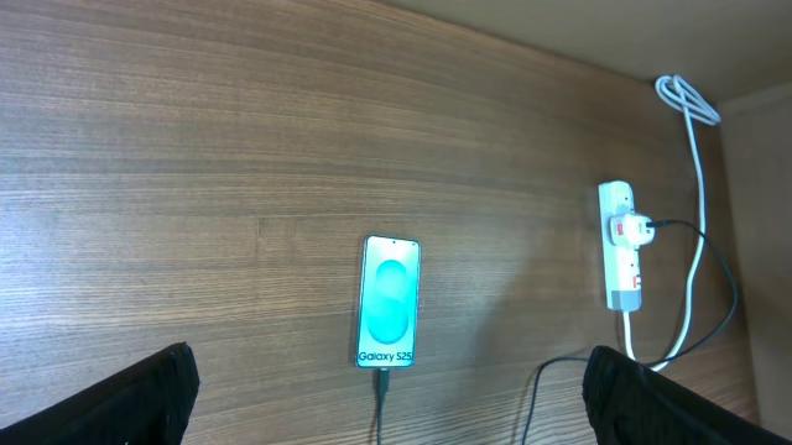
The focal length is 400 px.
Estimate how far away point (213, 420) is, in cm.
36.8
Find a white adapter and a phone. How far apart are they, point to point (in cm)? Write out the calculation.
White adapter: pixel (628, 234), depth ≈ 59.4 cm
Phone: pixel (391, 255), depth ≈ 46.2 cm
Offset in the image plane ≈ 35.1 cm
Depth offset = 59.4 - 46.2 = 13.2 cm
Straight-line distance = sqrt(offset in the image plane^2 + depth offset^2) = sqrt(35.1^2 + 13.2^2) = 37.5 cm
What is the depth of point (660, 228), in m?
0.713
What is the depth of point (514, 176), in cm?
57.1
